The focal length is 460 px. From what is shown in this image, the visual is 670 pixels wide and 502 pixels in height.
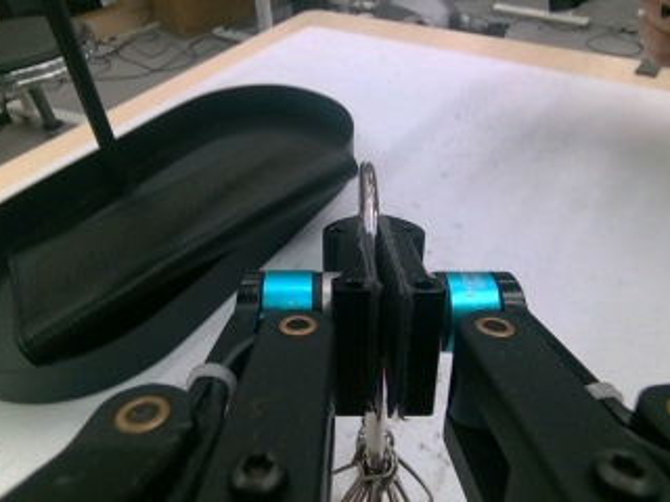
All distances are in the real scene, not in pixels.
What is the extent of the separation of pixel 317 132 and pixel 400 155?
73mm

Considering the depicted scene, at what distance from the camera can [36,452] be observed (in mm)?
196

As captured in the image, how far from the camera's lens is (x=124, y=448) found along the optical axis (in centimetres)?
5.2

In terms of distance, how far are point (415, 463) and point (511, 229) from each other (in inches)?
6.43

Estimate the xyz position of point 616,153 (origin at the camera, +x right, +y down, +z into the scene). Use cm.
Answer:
(21.4, -7.4, 34.5)

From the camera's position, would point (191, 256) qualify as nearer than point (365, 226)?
No

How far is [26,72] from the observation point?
87.6 cm

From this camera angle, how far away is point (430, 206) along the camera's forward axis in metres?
0.31

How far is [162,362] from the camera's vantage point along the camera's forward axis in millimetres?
227

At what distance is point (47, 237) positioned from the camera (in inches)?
11.68

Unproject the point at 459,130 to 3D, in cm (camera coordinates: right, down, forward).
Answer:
(10.3, -10.0, 37.7)

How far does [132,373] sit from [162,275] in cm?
5.1

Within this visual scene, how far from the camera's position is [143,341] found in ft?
0.70

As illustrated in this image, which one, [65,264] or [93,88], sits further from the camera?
[93,88]

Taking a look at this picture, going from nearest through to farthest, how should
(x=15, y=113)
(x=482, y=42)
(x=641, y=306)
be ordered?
(x=641, y=306) < (x=482, y=42) < (x=15, y=113)

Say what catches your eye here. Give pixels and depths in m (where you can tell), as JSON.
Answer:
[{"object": "flat black folded pouch", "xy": [168, 241], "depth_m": 0.228}, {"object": "ring", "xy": [367, 197]}]

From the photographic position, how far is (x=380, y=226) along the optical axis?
113mm

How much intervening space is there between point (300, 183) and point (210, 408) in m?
0.20
